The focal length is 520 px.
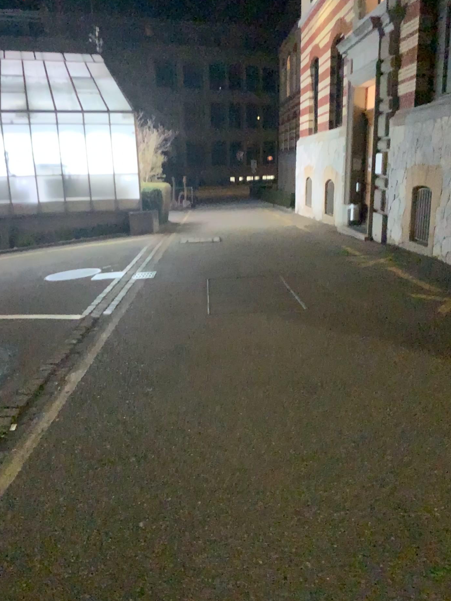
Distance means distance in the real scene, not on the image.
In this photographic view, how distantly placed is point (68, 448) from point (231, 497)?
1.11 metres

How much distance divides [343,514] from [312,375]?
5.49 feet

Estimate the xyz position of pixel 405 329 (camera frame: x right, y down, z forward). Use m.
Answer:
(1.68, 0.27, 4.86)

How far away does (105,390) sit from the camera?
154 inches

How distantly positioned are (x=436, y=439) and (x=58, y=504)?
206 cm

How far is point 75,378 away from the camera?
4.20 metres

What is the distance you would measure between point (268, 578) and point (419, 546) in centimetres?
64

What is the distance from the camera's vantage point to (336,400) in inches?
139

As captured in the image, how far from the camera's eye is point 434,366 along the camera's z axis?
157 inches

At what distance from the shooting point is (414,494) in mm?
2452

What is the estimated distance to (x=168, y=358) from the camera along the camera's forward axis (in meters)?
4.48

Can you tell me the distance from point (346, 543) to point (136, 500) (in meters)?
1.01

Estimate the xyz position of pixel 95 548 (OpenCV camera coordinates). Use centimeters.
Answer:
(-55, 105, 221)

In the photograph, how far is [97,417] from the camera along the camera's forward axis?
11.4 feet

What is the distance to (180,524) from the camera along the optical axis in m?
2.34

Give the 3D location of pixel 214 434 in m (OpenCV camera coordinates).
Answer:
(-0.06, 0.81, 3.15)

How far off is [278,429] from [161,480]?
0.82 metres

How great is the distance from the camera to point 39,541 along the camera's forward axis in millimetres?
2281
